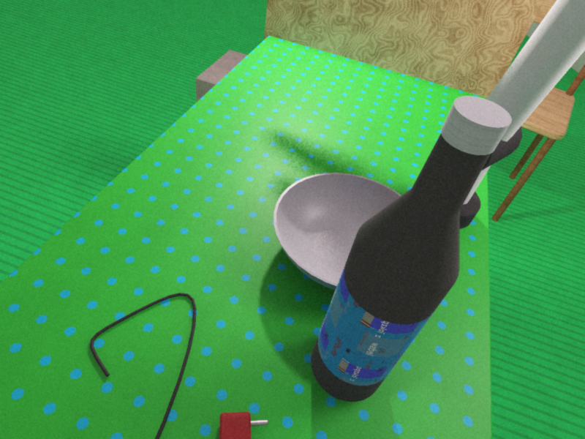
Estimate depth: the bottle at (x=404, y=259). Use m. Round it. 0.26
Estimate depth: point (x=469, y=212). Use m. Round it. 0.57
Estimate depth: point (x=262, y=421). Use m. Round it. 0.36
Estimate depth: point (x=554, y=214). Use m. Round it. 1.88
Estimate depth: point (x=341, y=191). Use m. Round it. 0.57
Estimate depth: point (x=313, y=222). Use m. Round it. 0.55
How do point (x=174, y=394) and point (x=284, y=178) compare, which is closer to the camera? point (x=174, y=394)
